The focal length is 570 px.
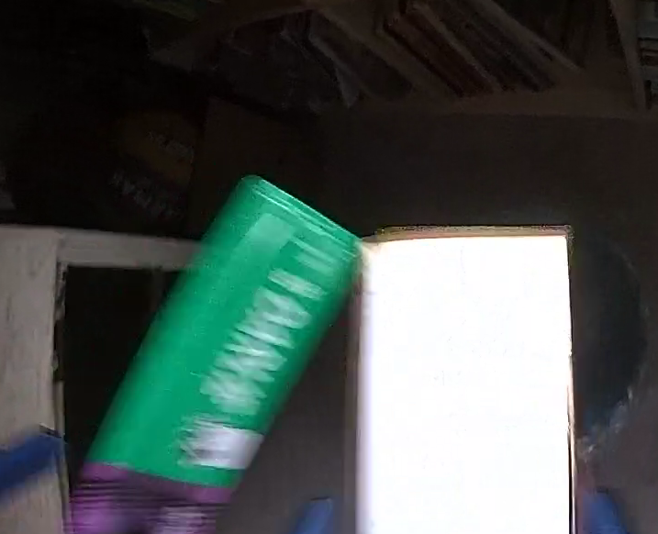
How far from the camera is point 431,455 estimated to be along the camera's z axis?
0.309ft

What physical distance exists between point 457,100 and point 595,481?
23.37 inches

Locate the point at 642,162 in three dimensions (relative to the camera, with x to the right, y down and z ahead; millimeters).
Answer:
(414, -158, 676)

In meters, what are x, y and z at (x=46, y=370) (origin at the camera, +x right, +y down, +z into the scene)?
(-0.228, 0.069, 0.403)

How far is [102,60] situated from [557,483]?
2.388ft

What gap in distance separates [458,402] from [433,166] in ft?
2.568

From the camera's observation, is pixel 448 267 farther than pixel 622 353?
No

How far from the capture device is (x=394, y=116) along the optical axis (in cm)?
88.7

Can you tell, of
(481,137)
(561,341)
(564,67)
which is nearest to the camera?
(561,341)

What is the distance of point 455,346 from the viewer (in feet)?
0.321

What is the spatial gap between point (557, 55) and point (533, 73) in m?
0.048

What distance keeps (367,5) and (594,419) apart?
49.5cm

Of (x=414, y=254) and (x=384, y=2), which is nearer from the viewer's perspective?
(x=414, y=254)

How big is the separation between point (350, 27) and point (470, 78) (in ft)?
0.754

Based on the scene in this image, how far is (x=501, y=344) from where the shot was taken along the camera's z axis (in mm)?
95

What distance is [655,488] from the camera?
62.3 cm

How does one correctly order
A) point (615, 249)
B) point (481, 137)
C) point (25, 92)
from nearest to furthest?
point (615, 249) → point (25, 92) → point (481, 137)

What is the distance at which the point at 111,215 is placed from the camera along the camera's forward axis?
0.672 meters

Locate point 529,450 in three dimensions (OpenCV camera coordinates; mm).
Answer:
(34, 31, 88)

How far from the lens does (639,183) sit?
2.223 feet

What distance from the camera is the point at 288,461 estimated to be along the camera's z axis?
94.8 centimetres

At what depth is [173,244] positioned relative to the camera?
0.532 m
